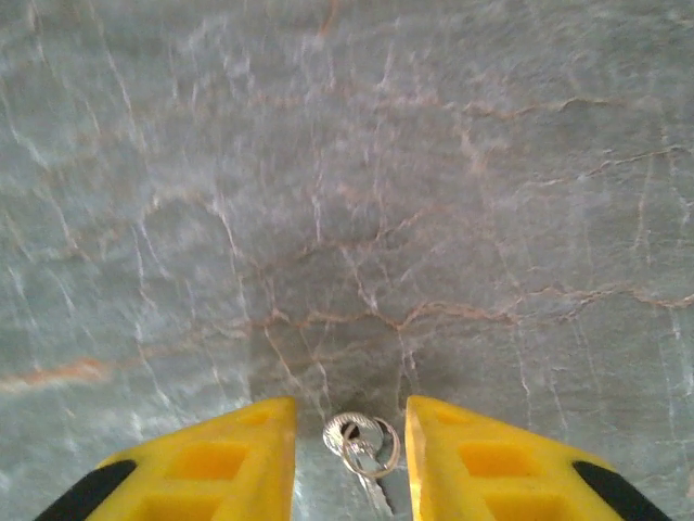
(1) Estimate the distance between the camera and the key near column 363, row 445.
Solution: 115 millimeters from the camera.
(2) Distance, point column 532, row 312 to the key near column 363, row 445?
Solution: Straight line: 58 millimeters.
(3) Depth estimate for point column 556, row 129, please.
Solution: 113 millimeters.
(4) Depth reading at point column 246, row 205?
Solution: It's 113 millimeters away.
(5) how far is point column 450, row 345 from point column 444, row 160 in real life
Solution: Around 50 millimeters.
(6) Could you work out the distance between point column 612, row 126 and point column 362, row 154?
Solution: About 67 millimeters.
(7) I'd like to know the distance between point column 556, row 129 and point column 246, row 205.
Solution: About 85 millimeters apart.
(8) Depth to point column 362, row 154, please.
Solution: Roughly 113 millimeters from the viewpoint.
